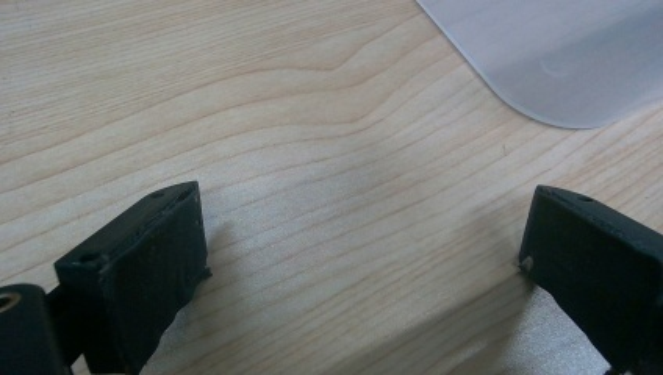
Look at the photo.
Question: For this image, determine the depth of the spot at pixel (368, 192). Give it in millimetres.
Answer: roughly 129 millimetres

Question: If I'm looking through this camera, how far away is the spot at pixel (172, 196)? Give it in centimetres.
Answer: roughly 8.1 centimetres

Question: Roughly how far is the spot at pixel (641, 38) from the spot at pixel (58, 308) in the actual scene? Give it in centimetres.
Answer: roughly 24.6 centimetres

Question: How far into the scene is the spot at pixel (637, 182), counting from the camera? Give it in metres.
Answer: roughly 0.137 metres

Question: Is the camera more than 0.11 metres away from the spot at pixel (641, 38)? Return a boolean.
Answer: true

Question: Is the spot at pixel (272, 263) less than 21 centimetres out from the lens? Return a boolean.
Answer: true

